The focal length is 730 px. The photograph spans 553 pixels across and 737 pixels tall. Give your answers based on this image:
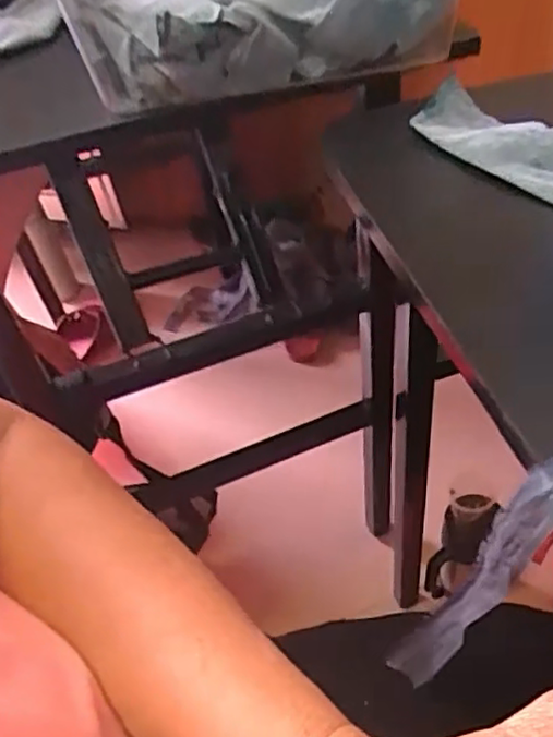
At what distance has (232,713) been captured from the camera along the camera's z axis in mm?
209

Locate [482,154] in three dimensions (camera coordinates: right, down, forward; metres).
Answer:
(0.135, -0.135, 0.484)

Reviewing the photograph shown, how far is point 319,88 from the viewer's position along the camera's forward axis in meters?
0.573

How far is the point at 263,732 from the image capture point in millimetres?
201

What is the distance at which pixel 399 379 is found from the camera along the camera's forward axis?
0.907 metres

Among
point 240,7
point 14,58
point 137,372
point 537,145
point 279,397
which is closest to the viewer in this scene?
point 537,145

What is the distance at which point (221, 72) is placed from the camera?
0.557 metres

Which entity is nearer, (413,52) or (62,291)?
(413,52)

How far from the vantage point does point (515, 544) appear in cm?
32.5

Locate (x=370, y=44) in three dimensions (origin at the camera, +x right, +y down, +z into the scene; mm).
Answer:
(72, -226, 564)

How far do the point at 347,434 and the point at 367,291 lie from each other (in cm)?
21.6

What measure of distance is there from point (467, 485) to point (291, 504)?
0.804 feet

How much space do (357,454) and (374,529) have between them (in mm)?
211

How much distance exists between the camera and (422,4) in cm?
55.3

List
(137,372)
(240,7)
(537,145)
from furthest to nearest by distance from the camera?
1. (137,372)
2. (240,7)
3. (537,145)

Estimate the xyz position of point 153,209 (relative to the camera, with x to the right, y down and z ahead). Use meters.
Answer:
(-0.240, -0.313, 1.673)

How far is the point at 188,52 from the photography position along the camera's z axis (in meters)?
0.540

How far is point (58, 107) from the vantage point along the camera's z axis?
58.2cm

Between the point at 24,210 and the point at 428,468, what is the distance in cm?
92.6

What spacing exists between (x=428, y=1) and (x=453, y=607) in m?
0.420

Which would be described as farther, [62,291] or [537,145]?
[62,291]

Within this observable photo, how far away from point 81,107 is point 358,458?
0.558m
